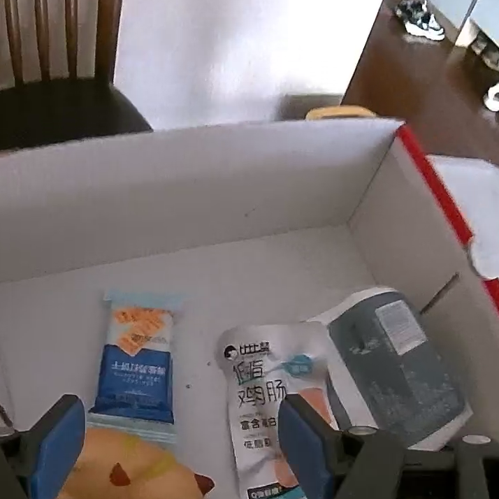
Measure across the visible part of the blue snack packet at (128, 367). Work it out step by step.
Physical size ≈ 4.1 cm
Endpoints: (100, 366), (172, 370)
Size in the image = √((172 - 100)² + (370 - 366)²) = 72 px
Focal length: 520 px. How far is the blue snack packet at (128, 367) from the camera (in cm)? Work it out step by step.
Depth = focal length · physical size / size in the image = 520 · 4.1 / 72 = 29.6 cm
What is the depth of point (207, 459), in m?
0.29
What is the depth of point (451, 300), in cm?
28.9
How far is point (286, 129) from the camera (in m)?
0.29
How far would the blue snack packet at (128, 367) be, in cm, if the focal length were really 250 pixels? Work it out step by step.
Depth = focal length · physical size / size in the image = 250 · 4.1 / 72 = 14.2 cm
